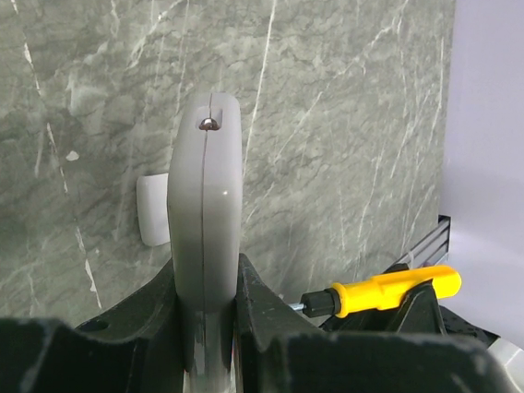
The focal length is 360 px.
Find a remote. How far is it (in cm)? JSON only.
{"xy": [204, 215], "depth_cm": 7.9}
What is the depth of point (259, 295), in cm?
9.7
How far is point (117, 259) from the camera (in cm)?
24.1
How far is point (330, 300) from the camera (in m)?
0.193
